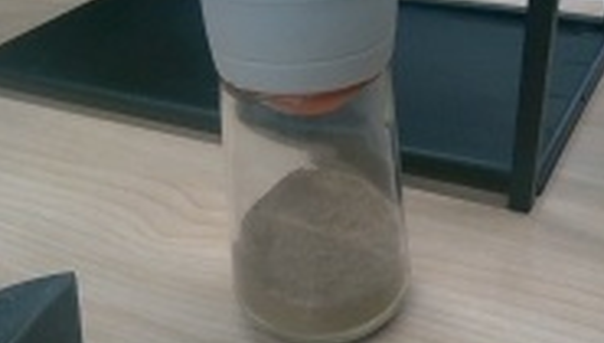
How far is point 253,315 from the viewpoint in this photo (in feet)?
0.92

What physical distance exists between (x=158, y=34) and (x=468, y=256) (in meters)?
0.34

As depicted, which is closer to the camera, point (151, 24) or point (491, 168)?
point (491, 168)

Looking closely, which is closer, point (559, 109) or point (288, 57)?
point (288, 57)

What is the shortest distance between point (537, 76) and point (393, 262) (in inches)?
4.20

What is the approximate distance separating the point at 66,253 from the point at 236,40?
17.8cm

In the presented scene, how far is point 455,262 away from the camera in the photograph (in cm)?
31.9

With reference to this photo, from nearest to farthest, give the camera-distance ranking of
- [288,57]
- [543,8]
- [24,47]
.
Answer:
[288,57] < [543,8] < [24,47]

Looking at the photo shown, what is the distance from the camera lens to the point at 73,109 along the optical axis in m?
0.49

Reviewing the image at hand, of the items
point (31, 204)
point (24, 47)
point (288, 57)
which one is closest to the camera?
point (288, 57)

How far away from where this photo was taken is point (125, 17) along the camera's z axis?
604 mm

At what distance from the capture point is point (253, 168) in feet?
0.82

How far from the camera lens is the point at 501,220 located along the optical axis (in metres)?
0.34

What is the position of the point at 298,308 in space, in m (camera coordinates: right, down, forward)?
(-0.001, 0.052, 0.266)

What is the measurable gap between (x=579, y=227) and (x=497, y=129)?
0.08 m

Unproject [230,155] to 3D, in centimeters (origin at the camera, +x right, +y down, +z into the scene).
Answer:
(-2.5, -0.5, 25.7)

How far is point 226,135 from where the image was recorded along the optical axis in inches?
10.00

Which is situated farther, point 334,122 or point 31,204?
point 31,204

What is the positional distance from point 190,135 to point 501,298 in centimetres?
22.9

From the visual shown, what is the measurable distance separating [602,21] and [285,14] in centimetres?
37.7

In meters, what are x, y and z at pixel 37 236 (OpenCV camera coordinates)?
(-0.134, 0.034, 0.363)

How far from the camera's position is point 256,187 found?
25.2 cm

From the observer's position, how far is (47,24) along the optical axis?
610 mm
